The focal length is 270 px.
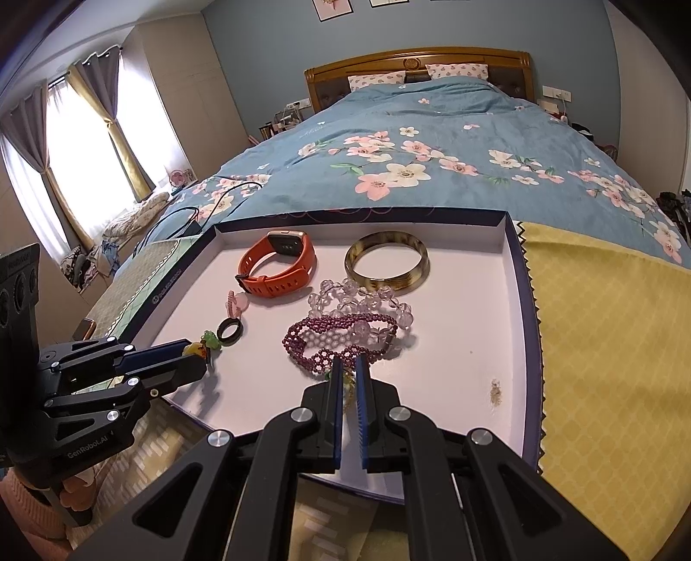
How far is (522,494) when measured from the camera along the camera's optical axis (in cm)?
4.3

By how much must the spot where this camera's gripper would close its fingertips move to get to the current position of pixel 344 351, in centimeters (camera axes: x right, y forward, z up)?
(-0.3, 1.9, 0.7)

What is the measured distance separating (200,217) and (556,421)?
0.872m

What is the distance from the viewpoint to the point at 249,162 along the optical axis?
3.311 feet

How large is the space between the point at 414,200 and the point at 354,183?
11.7 cm

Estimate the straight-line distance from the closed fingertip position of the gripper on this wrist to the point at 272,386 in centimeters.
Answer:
5.4

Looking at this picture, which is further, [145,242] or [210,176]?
[210,176]

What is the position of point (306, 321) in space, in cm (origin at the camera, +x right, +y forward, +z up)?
(-2.5, 16.4, -1.4)

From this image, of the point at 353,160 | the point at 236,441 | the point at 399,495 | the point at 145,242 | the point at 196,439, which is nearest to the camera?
the point at 236,441

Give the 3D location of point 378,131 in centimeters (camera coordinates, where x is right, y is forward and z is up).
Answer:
(9.2, 66.8, 49.3)

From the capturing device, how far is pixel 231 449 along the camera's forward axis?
63 mm

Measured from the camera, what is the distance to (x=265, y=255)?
0.249 m

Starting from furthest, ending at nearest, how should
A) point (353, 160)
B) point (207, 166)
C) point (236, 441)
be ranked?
point (207, 166) > point (353, 160) > point (236, 441)

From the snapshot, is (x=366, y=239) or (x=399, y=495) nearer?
(x=399, y=495)

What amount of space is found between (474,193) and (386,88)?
1614 mm

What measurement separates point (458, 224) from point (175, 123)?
8.536ft

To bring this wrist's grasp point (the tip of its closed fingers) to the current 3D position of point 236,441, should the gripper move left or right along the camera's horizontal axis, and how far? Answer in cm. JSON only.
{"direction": "left", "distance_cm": 3.6}

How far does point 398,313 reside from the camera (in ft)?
0.508

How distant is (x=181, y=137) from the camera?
169.9 centimetres

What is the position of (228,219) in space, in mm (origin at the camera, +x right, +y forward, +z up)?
(-258, 522, 175)

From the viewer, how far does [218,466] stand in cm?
5.5

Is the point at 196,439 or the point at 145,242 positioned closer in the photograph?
the point at 196,439

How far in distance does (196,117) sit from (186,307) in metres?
2.613

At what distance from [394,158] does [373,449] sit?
1.871 ft

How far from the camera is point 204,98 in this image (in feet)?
5.698

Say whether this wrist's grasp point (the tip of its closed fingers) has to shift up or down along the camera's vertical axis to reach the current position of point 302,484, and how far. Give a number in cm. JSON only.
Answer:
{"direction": "down", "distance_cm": 5.6}

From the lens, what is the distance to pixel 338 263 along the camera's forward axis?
0.213 metres
